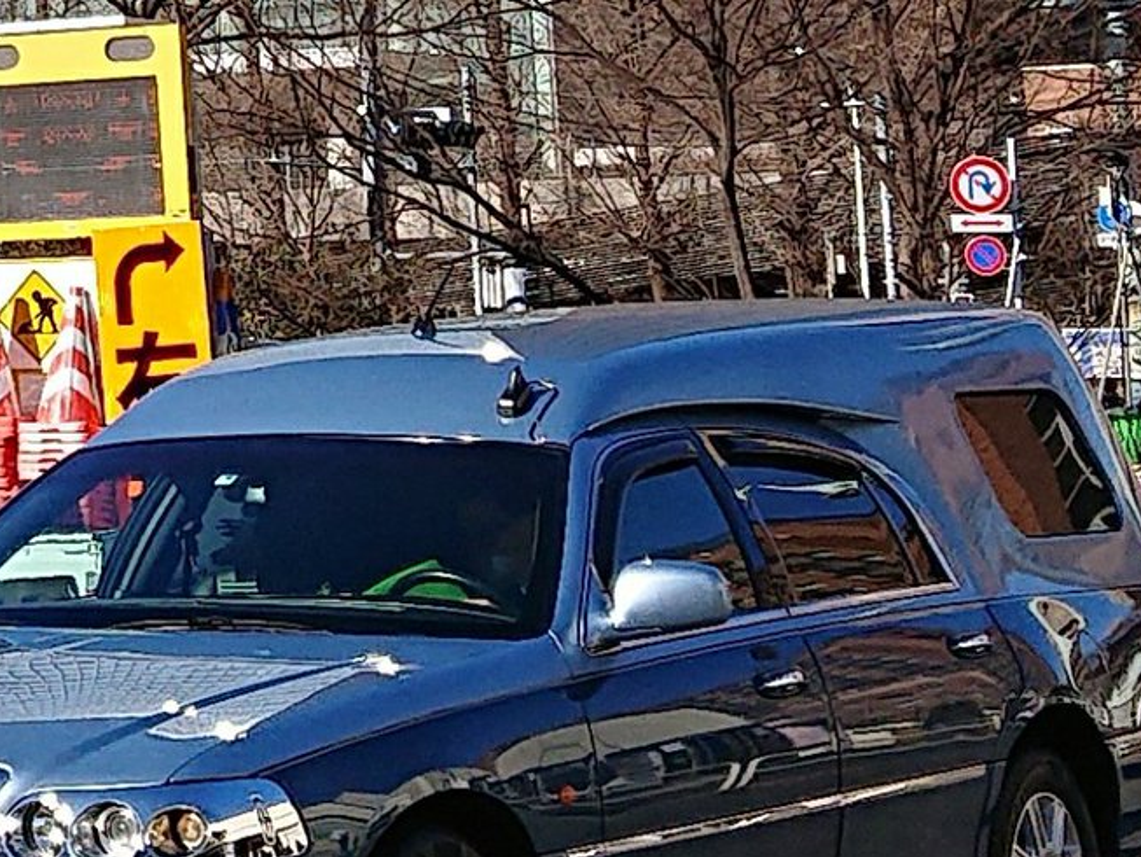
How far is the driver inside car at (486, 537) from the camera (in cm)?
800.8
